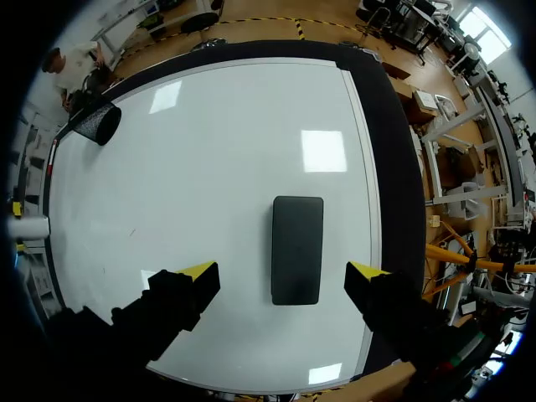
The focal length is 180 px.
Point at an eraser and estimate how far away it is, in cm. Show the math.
Pixel: (297, 248)
Edge pixels: (272, 250), (322, 251)
Size in the image = √((322 - 272)² + (251 - 250)²) = 50 px
True size ≈ 4.7 cm
Depth = focal length × true size / size in the image = 180 × 4.7 / 50 = 16.9 cm
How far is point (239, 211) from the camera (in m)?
0.197
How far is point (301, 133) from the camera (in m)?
0.209
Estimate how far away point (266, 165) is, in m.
0.203
